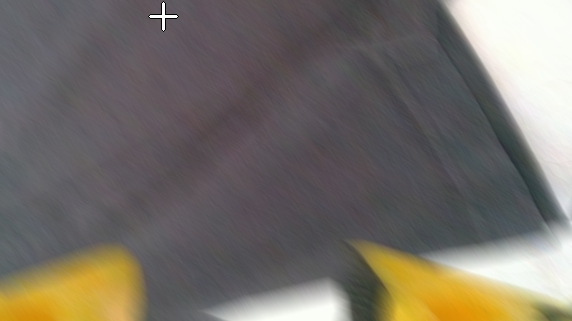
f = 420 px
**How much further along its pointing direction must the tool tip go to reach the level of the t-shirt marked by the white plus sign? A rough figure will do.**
13 cm.

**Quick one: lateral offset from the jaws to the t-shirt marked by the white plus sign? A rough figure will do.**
Left: 4 cm.

